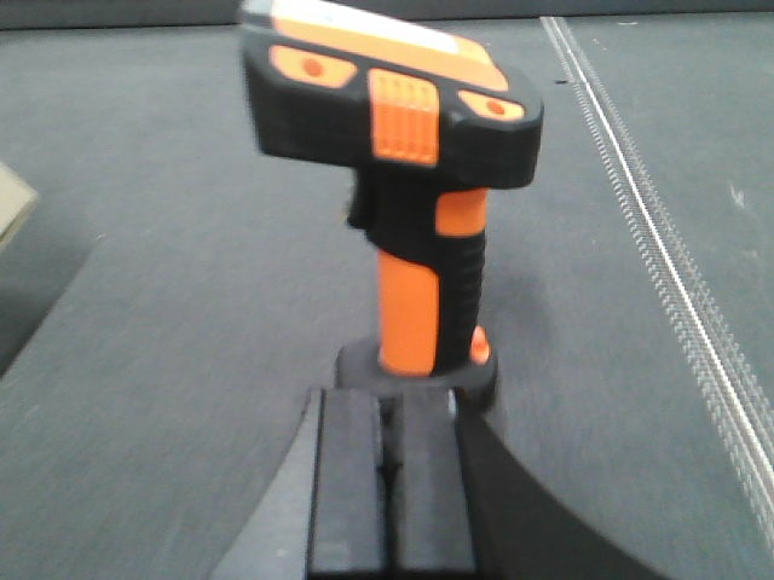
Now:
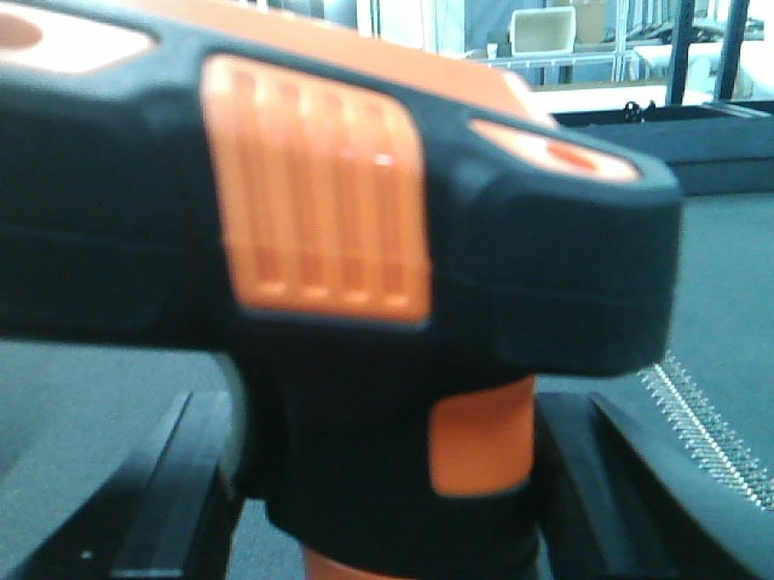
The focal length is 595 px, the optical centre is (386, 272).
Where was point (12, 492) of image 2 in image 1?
[150, 228]
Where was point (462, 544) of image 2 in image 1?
on the gripper
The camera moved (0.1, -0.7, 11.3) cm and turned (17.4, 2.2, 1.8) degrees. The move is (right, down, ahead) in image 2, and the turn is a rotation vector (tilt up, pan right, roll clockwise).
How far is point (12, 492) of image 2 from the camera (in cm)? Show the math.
Same point in image 1: (150, 228)
Lens distortion: small
Without the rotation = (150, 228) rotated by (-17.4, -2.2, -1.8) degrees = (118, 420)
Shift in x = 118 - 12 = 106 px
Pixels from centre = 118 - 386 = -268 px
Depth = (focal length · move right - pixels from centre · move ahead) / shift = (595 · 0.1 - (-268) · 11.3) / 106 = (59.5 - (-3028.4)) / 106 = 3087.9 / 106 = 29.1 cm
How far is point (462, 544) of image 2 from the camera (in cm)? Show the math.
Same point in image 1: it moves with the camera, so can't triangulate
Depth by eye ≈ 7.2 cm
